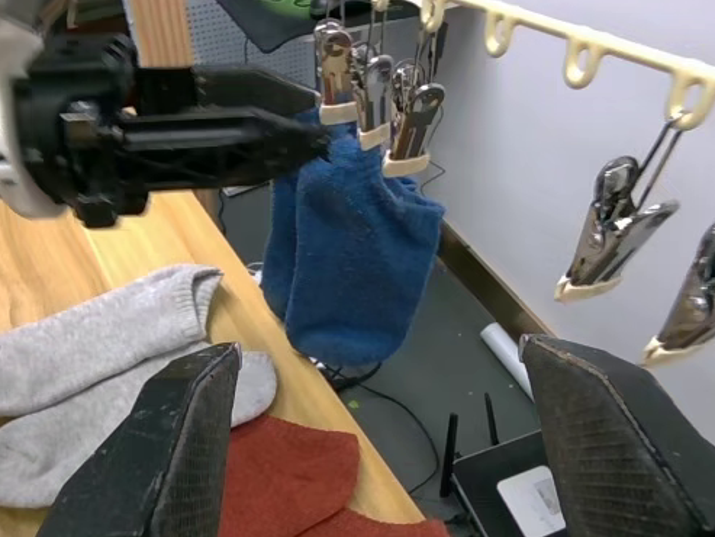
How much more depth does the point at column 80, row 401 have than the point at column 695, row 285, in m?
About 0.199 m further away.
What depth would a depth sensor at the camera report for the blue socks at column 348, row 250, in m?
0.283 m.
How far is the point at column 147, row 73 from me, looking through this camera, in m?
Roughly 0.224 m from the viewpoint.
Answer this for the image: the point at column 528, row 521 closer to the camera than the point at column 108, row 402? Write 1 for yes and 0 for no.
0
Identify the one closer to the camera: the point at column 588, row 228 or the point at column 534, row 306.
That's the point at column 588, row 228.
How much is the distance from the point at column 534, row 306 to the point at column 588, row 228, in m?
About 1.059 m, straight-line.
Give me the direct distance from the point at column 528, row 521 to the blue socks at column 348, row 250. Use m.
I get 0.855 m.
